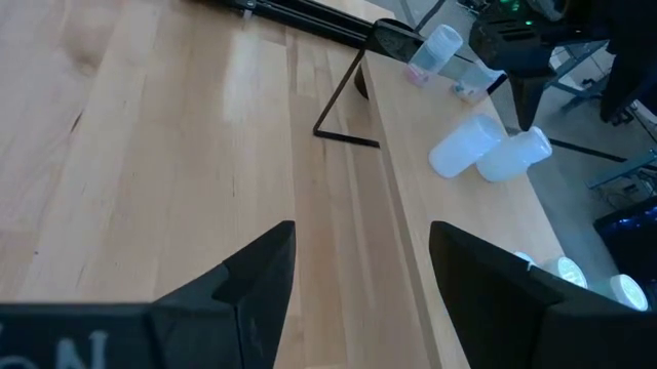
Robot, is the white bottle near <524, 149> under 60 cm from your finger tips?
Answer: Yes.
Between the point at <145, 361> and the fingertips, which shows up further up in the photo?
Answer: The fingertips.
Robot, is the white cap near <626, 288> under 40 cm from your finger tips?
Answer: Yes.
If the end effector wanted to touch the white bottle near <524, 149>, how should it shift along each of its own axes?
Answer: 17.2 cm right, 2.5 cm down and 20.5 cm forward.
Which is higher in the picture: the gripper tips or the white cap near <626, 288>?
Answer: The gripper tips.
